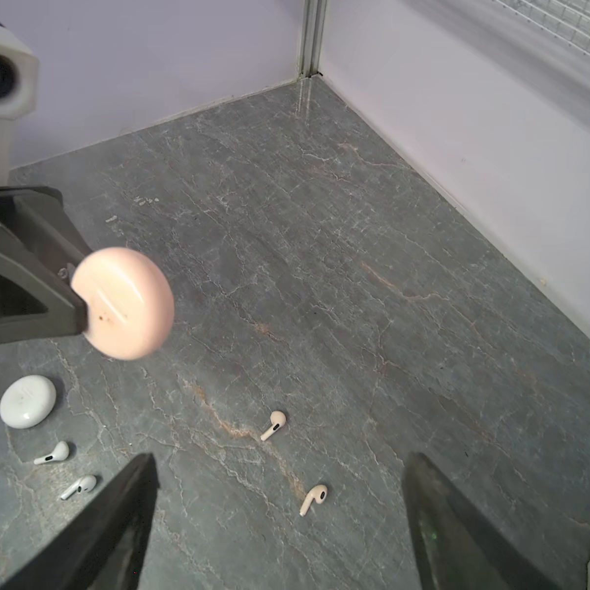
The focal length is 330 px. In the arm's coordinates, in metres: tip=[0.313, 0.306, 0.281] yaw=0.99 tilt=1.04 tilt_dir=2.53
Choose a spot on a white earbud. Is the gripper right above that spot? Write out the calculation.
White earbud: at (62, 449)
Where the gripper would land: (263, 502)
Gap right in the picture ~ -0.198 m
Gap up in the picture ~ 0.039 m
Picture right, in the arm's axes = (cos(yaw), sin(yaw)) = (cos(0.99), sin(0.99)) = (0.549, 0.836)
Picture up, in the arm's axes = (-sin(yaw), cos(yaw)) = (-0.836, 0.549)
Move = gap right * picture right + gap up * picture up = -0.198 * (0.549, 0.836) + 0.039 * (-0.836, 0.549) = (-0.141, -0.144) m
Target = tip + move = (0.313, 0.306) + (-0.141, -0.144) = (0.172, 0.162) m
Distance to move = sqrt((-0.141)**2 + (-0.144)**2) = 0.202 m
Lined up (within 0.02 m)? 0.202 >= 0.02, so no
